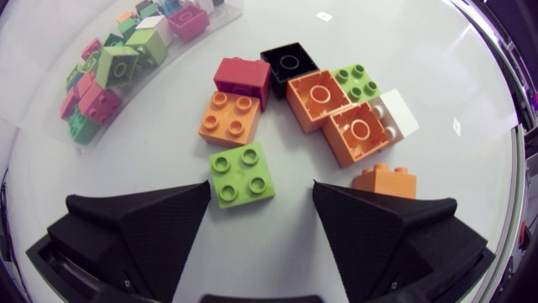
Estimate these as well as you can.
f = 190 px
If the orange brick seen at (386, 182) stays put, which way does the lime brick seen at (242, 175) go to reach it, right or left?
right
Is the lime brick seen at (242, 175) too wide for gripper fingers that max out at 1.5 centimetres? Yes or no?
Yes.
